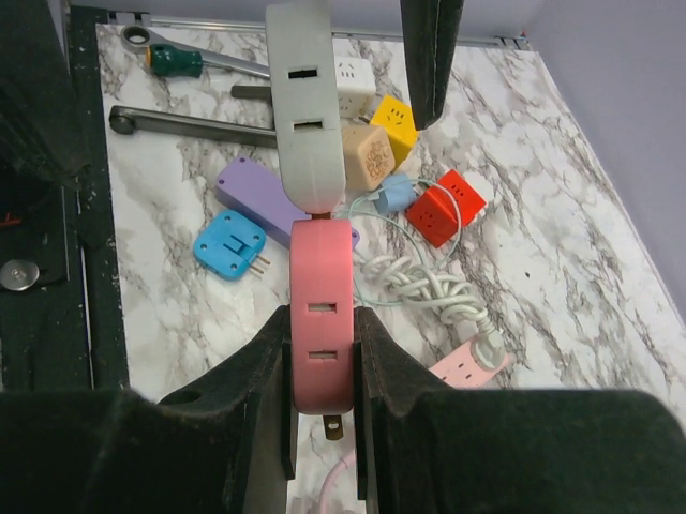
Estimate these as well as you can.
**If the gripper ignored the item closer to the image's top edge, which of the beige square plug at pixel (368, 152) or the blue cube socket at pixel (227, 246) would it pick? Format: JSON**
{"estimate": "the blue cube socket"}

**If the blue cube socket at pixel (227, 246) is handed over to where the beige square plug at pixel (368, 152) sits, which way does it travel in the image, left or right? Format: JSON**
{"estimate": "right"}

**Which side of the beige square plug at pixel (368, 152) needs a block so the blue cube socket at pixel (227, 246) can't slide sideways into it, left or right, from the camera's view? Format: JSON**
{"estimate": "left"}

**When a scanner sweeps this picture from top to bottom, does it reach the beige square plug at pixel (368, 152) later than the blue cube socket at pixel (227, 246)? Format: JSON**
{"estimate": "no"}

